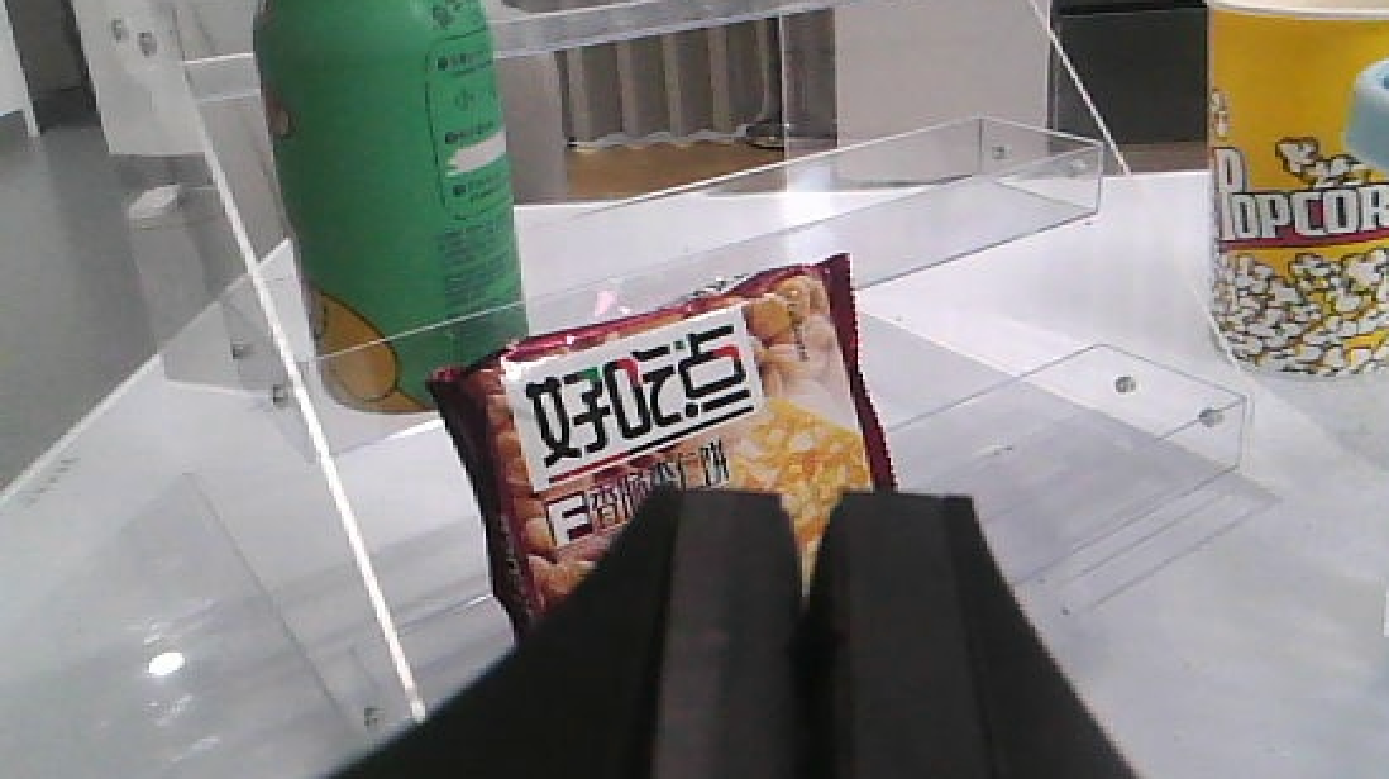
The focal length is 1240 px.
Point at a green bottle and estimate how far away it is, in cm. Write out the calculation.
Pixel: (373, 49)
Endpoints: (265, 94), (492, 56)
Apparent span = √((492 - 265)² + (94 - 56)²) = 230 px
Physical span ≈ 6.2 cm
Depth = focal length · physical span / apparent span = 1240 · 6.2 / 230 = 33.4 cm
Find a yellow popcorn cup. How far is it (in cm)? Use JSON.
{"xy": [1311, 259], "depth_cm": 56.9}
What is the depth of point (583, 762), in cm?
7.4
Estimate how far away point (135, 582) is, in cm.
47.8
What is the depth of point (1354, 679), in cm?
39.4
